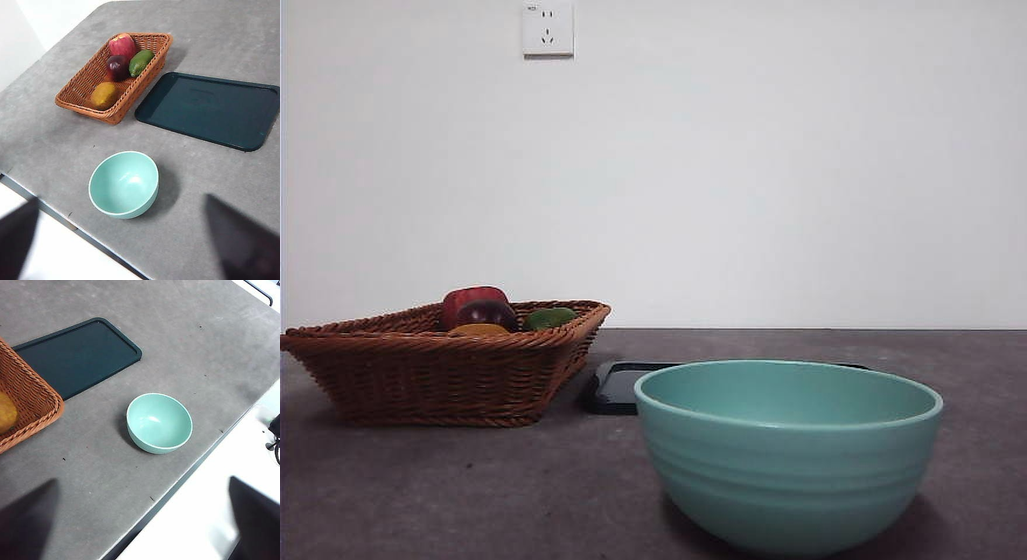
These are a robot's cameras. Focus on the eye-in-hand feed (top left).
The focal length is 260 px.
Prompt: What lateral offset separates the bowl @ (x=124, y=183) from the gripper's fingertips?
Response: right 4 millimeters

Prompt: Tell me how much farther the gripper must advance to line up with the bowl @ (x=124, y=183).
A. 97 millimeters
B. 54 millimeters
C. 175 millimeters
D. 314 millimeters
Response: D. 314 millimeters

